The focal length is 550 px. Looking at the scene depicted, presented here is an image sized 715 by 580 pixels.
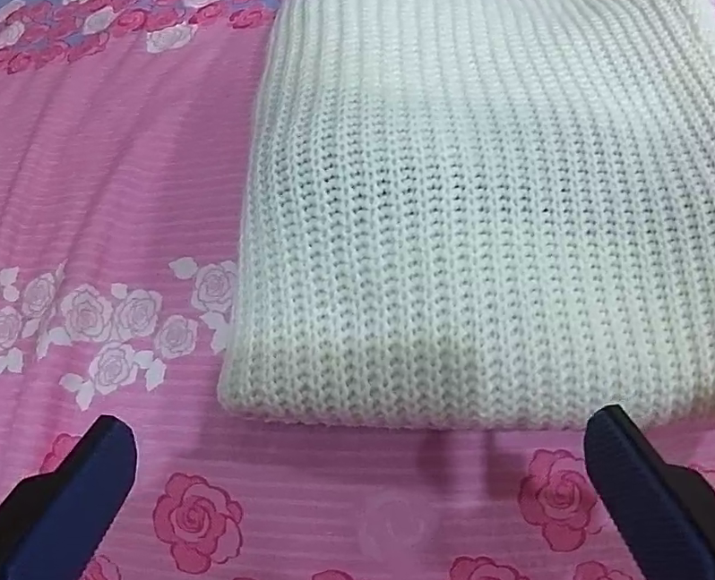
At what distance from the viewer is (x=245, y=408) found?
185 mm

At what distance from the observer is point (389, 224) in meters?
0.185

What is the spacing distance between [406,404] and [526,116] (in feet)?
0.378

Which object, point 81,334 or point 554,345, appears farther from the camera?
point 81,334

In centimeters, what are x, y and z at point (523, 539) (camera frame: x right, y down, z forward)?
(6.2, 9.4, 18.7)

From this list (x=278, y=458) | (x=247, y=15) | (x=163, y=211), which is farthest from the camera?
(x=247, y=15)

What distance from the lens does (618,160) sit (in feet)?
0.612

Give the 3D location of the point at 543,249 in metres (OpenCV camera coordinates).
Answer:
(0.063, -0.013, 0.180)

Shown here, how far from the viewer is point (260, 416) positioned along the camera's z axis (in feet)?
0.619

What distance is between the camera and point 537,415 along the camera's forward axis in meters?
0.167

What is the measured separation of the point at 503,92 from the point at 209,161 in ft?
0.525

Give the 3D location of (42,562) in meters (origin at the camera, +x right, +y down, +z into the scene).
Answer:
(-0.050, 0.044, 0.070)

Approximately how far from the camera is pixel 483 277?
0.177 m

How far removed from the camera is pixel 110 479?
0.098 m

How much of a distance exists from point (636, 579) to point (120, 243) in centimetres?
27.9

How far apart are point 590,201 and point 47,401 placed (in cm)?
24.5

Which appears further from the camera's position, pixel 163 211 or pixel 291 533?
pixel 163 211

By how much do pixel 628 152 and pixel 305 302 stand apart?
0.435 ft

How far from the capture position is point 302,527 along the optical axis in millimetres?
196

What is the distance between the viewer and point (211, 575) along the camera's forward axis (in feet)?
0.617

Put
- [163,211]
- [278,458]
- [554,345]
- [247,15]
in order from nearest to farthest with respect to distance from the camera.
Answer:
[554,345]
[278,458]
[163,211]
[247,15]

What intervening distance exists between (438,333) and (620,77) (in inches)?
5.47

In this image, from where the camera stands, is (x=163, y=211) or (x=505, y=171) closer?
(x=505, y=171)
